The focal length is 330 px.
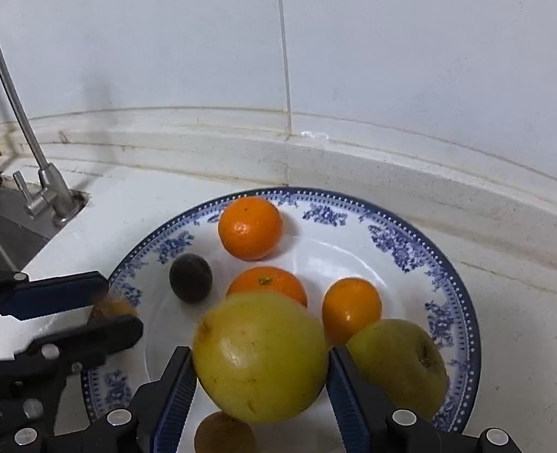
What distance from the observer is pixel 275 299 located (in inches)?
4.26

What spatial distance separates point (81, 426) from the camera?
0.421 feet

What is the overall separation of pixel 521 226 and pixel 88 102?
434mm

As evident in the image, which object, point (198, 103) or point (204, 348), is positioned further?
point (198, 103)

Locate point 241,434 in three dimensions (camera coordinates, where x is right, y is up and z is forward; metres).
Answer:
(-0.014, -0.083, 0.113)

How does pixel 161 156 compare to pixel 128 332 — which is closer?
pixel 128 332

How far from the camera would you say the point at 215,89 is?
0.829ft

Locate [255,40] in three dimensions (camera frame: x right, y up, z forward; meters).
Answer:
(-0.015, 0.136, 0.212)

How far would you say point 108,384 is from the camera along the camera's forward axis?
0.14 m

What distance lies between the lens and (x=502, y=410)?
12.4 cm

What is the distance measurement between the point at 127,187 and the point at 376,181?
23.0 centimetres

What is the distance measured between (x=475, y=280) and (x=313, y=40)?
191 mm

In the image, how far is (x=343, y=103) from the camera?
0.22m

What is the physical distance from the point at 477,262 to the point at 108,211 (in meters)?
0.31

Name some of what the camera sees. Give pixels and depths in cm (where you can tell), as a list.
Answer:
- green apple [399, 373]: 10.5 cm
- large yellow citrus fruit [261, 356]: 9.3 cm
- curved tap [19, 110]: 22.0 cm
- blue-patterned white plate [433, 238]

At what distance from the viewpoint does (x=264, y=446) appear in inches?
4.84

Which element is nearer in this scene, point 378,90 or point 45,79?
point 378,90

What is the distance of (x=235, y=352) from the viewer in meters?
0.09
